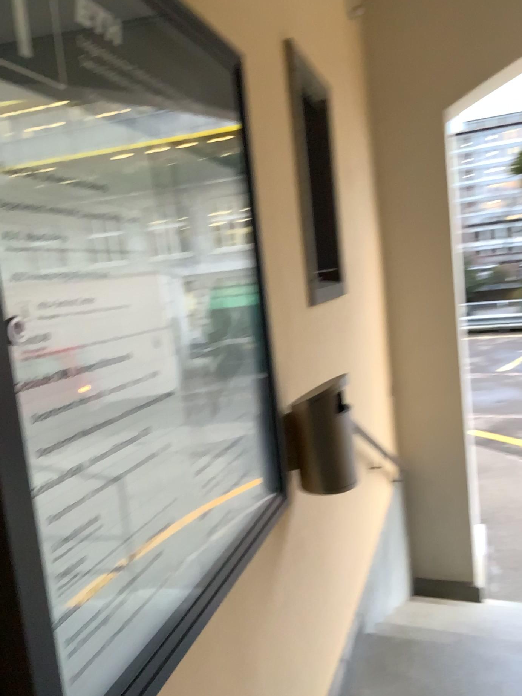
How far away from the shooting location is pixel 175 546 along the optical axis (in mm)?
1052

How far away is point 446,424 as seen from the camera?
406cm

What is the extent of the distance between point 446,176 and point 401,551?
232cm

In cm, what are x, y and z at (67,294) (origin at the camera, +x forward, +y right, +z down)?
(81, -26, -7)

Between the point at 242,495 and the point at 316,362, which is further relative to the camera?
the point at 316,362

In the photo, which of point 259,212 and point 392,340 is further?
point 392,340

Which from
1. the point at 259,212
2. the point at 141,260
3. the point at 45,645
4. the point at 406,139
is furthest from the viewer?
the point at 406,139

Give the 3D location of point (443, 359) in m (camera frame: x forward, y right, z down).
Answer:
(3.99, 1.20, 0.08)

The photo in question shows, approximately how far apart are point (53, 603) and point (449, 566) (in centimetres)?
394

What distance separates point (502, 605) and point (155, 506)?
3.24 meters

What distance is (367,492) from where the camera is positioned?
111 inches

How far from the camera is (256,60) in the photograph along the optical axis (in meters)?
1.70

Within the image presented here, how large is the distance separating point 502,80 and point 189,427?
11.2 feet

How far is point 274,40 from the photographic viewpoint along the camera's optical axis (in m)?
1.84

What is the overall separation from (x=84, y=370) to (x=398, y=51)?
12.2ft

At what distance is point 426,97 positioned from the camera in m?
3.80

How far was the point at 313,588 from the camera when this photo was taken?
6.60 feet

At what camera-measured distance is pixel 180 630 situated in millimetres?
1044

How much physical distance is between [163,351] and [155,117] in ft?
1.42

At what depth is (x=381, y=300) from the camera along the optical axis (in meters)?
4.06

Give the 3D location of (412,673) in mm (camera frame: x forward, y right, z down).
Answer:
(2165, 539, 1159)

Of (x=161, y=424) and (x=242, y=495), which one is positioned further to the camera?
(x=242, y=495)

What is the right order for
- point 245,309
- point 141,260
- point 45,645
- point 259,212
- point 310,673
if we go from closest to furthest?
point 45,645 → point 141,260 → point 245,309 → point 259,212 → point 310,673
